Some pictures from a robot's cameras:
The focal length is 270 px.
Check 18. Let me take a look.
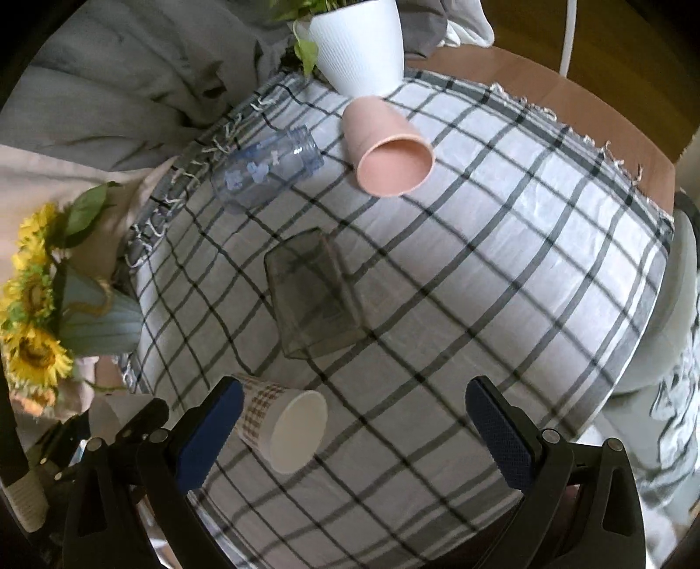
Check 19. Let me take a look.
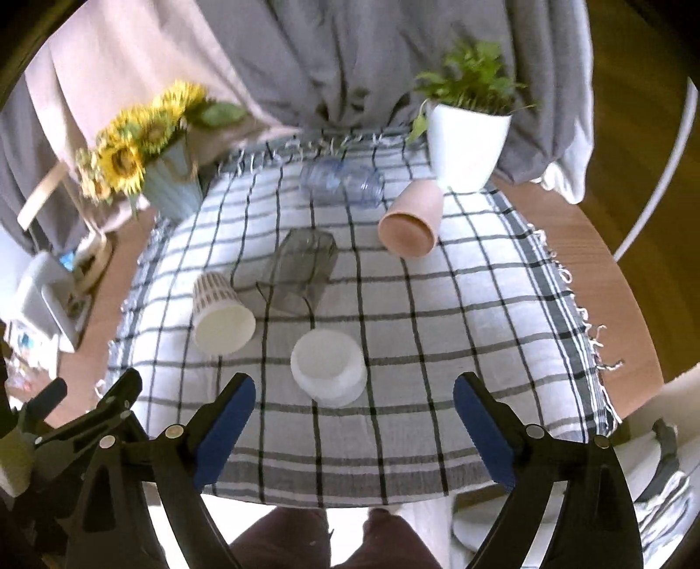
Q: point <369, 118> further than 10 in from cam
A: yes
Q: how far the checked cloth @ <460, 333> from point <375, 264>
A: 5.4 in
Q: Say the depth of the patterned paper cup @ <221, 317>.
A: 10.4 in
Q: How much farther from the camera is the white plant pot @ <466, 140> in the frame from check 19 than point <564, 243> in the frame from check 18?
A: 5.3 in
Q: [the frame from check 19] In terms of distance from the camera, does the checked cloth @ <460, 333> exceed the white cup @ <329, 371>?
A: yes
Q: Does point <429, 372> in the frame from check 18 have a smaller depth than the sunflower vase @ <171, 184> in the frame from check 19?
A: yes
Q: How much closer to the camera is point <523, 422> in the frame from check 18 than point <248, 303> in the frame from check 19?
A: 10.5 in
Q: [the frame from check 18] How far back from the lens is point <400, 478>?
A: 7.6 in
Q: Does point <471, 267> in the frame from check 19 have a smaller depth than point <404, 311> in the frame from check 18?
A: no
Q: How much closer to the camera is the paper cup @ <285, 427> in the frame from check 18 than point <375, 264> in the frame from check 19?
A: 6.7 in
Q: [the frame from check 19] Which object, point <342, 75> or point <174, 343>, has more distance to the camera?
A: point <342, 75>
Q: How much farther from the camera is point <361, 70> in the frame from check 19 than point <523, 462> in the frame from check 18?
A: 11.2 in
